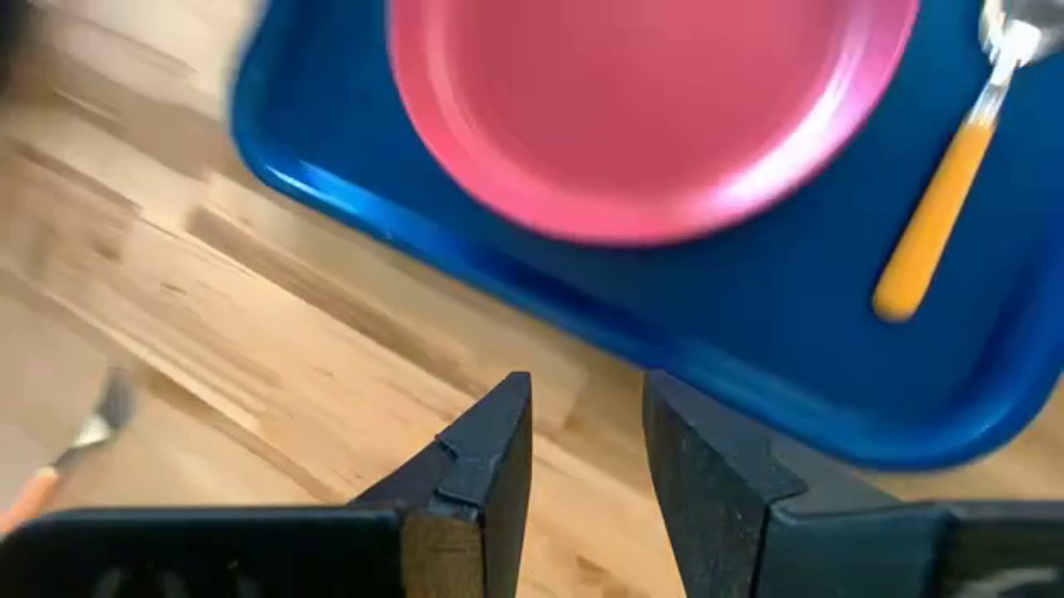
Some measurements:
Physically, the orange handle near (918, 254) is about 100 millimetres in length.
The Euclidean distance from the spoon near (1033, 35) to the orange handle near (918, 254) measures 110 millimetres.
